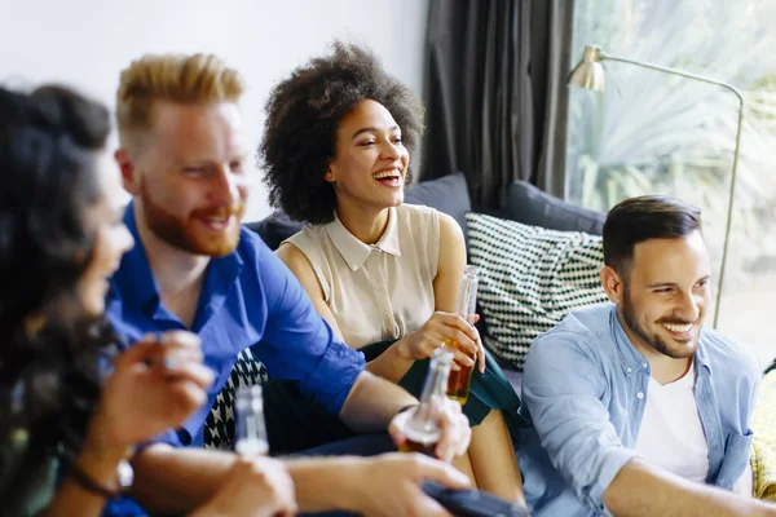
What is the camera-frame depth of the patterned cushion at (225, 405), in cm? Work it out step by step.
Edge pixels: (253, 353), (207, 447)
Physical size across the line of sight ≈ 23.1 cm
Apparent size = √((253 - 207)² + (447 - 353)²) = 105 px
Focal length ≈ 830 px
Distance from the camera = focal length × physical size / apparent size = 830 × 23.1 / 105 = 182.6 cm
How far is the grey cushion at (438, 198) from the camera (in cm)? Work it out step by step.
Edge pixels: (404, 200), (470, 200)
Physical size across the line of sight ≈ 23.2 cm
Apparent size = 470 - 404 = 66 px
Distance from the camera = focal length × physical size / apparent size = 830 × 23.2 / 66 = 291.8 cm
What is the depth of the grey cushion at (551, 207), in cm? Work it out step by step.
Edge pixels: (505, 196), (602, 227)
Physical size across the line of sight ≈ 36.1 cm
Apparent size = √((602 - 505)² + (227 - 196)²) = 102 px
Distance from the camera = focal length × physical size / apparent size = 830 × 36.1 / 102 = 293.8 cm
